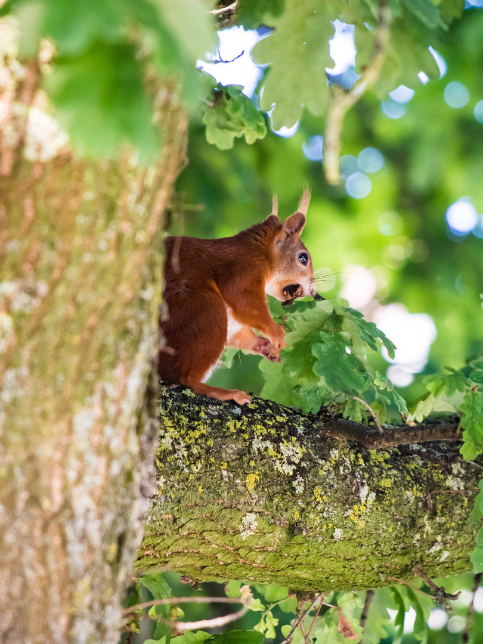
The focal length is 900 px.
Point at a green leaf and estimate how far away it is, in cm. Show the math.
Location: (104, 99)
Opposite edges: (75, 57), (146, 160)
Size in pixels = sqrt((146 - 75)^2 + (160 - 57)^2) = 125 px
True size: about 7.5 cm
Distance from the camera = focal length * true size / size in pixels = 900 * 7.5 / 125 = 54.0 cm
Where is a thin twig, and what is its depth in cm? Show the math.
Location: (182, 601)
Opposite edges: (122, 611), (240, 597)
Size in pixels = sqrt((240 - 122)^2 + (611 - 597)^2) = 119 px
True size: about 8.5 cm
Distance from the camera = focal length * true size / size in pixels = 900 * 8.5 / 119 = 64.3 cm
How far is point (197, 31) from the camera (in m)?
0.546
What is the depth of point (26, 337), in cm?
57.7
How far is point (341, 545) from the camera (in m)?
0.851
